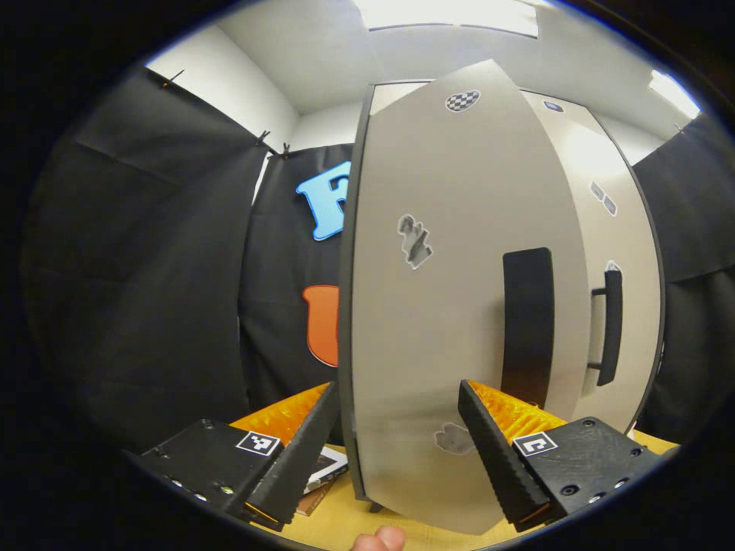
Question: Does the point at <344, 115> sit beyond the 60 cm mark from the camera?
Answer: yes

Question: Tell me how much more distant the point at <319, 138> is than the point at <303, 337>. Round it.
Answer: 54 cm

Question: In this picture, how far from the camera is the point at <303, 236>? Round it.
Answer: 89 cm

